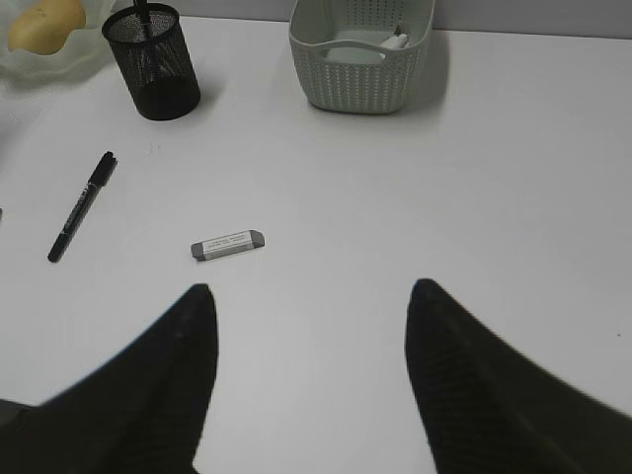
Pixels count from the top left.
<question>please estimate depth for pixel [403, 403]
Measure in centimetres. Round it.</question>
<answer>~34 cm</answer>
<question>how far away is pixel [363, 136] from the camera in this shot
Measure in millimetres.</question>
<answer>~528 mm</answer>
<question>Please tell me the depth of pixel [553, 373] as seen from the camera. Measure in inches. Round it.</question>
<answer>~14 in</answer>
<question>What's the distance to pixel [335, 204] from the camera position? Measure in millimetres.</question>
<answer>~467 mm</answer>
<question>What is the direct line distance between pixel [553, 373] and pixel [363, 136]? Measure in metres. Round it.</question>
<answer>~0.29 m</answer>
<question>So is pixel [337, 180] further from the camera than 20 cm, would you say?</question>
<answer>yes</answer>
